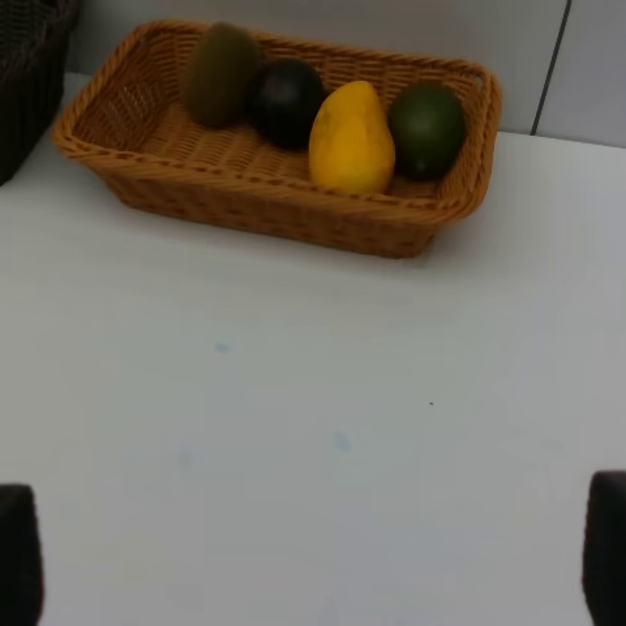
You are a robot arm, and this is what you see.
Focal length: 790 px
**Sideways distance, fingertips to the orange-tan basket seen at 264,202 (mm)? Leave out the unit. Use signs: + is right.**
-8

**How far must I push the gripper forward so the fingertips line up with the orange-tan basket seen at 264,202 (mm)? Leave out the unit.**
432

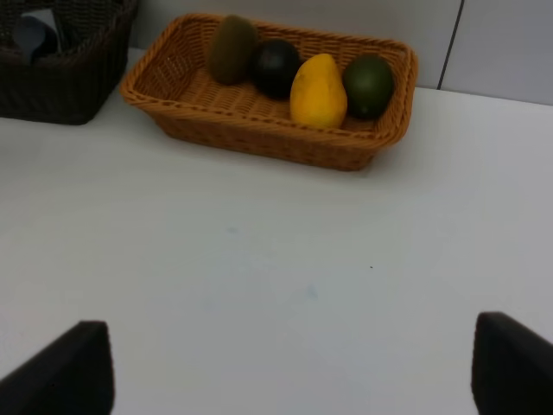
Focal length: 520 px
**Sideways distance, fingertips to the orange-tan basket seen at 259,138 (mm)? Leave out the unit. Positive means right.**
-9

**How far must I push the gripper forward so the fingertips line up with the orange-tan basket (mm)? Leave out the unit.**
438

